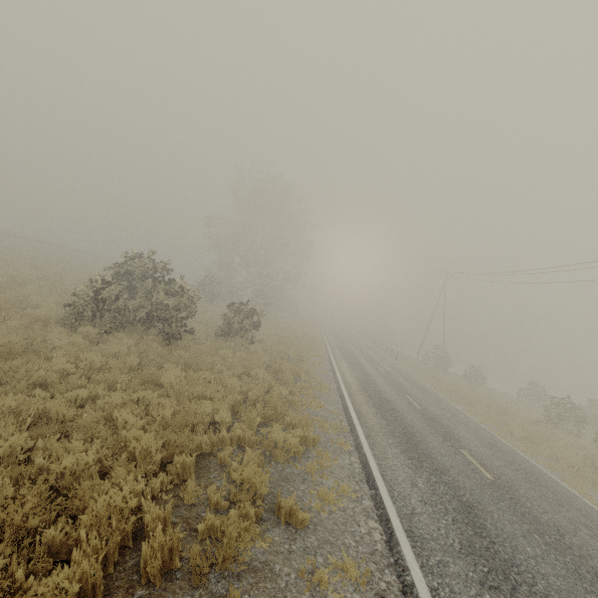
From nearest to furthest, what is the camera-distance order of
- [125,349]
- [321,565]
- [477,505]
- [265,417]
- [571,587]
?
[321,565], [571,587], [477,505], [265,417], [125,349]

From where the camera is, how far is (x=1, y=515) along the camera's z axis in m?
3.50

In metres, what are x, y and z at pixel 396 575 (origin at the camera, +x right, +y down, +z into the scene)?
(1.46, 4.13, 4.76)

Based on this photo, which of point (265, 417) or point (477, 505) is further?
point (265, 417)

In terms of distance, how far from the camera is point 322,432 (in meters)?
9.33

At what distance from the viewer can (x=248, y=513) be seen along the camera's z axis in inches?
194

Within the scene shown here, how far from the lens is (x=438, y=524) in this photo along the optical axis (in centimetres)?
606

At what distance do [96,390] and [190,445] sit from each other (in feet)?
9.48

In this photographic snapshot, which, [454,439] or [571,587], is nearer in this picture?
[571,587]

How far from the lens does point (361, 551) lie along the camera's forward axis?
16.7 feet

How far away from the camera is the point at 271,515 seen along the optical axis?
17.5 feet

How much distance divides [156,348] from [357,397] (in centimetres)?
843

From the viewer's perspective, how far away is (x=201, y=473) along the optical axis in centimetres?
599

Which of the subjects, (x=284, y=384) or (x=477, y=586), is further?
(x=284, y=384)

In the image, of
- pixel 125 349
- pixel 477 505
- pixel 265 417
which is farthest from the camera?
pixel 125 349

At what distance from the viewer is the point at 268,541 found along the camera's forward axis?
187 inches

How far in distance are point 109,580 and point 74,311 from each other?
412 inches

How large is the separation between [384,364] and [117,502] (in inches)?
962

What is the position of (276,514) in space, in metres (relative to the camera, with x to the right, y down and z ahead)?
(-0.36, 3.58, 5.34)

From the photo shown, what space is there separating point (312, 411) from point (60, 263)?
90.9 ft

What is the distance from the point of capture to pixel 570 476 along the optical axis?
1213cm
